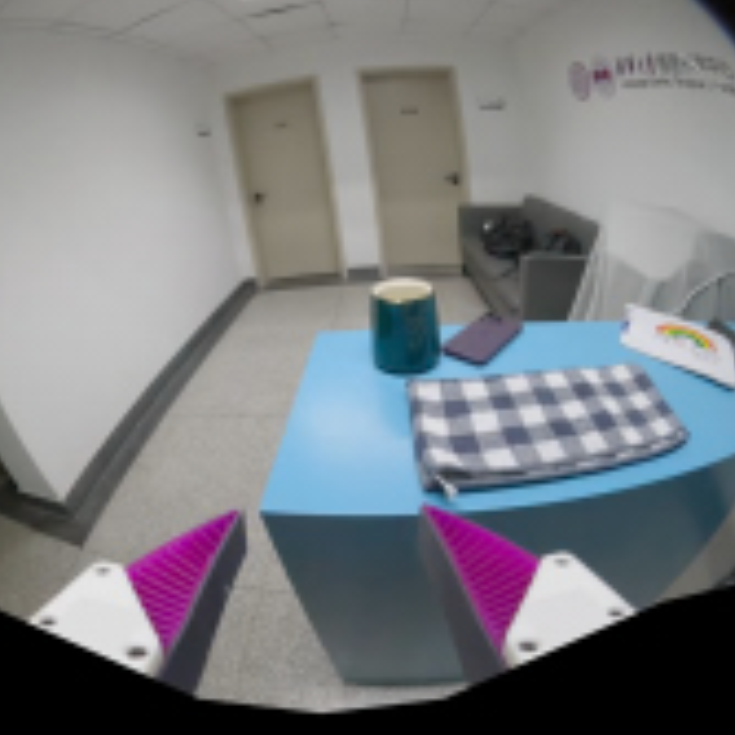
Along the viewing direction, how far away is the dark teal cup? Tell me briefly.
Answer:
Maybe 0.532m.
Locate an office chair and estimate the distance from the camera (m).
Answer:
I don't see any office chair in this image.
Give the pixel coordinates of the blue table.
Answer:
(358, 490)
What's the z-distance of the spot at (486, 473) from the camera? Tell me briefly.
Answer:
Close to 0.365m.
